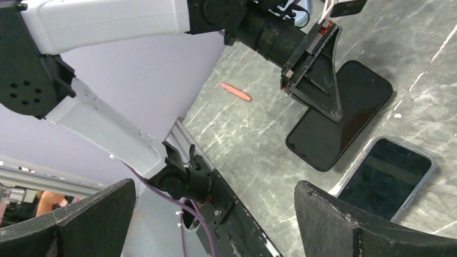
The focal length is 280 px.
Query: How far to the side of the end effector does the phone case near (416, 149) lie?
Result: Right by 235 mm.
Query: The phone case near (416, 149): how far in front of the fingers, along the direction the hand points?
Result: ~131 mm.
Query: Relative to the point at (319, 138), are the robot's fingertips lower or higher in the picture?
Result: Lower.
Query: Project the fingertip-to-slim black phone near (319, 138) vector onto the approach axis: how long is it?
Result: ~205 mm.
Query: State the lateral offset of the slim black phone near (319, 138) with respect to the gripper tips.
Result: Right by 151 mm.
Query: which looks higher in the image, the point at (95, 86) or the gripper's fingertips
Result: The point at (95, 86).
